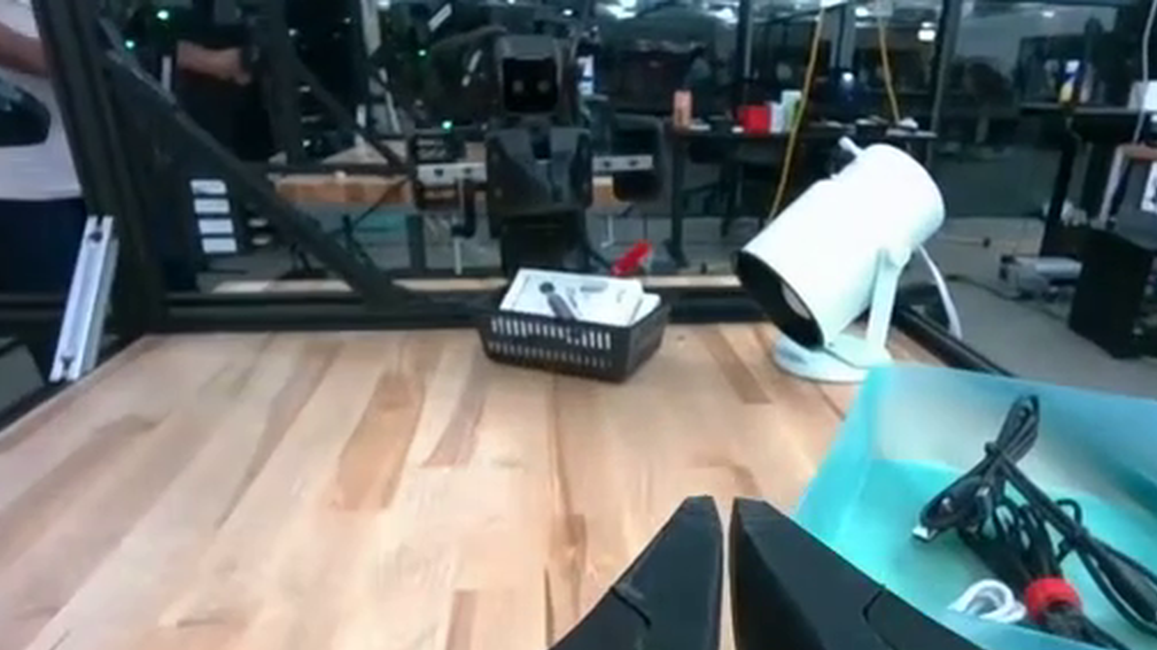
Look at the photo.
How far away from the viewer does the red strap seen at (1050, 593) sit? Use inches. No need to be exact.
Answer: 14 in
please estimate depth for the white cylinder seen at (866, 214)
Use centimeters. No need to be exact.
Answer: 58 cm
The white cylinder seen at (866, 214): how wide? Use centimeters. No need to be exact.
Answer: 9 cm
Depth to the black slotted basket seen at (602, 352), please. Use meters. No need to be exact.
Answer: 0.59 m
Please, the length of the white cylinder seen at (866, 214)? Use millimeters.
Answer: 167 mm
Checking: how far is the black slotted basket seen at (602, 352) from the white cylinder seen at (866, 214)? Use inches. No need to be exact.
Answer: 9 in
